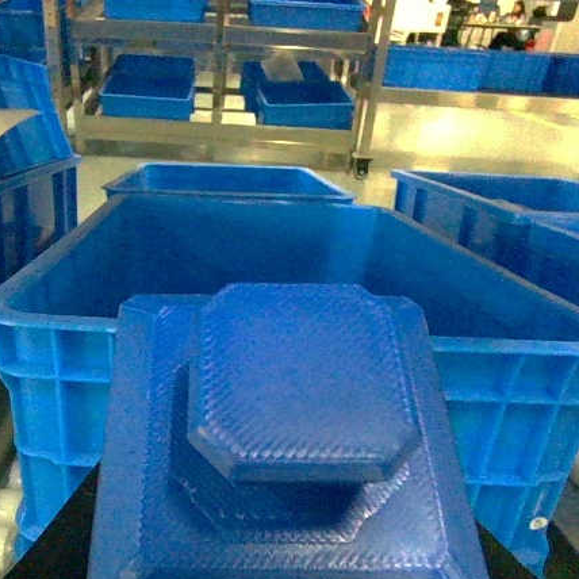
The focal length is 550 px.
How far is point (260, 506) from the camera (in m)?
0.061
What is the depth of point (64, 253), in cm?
36.6
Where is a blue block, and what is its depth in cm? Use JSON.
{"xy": [276, 524], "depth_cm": 6.1}
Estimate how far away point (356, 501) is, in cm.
6.2
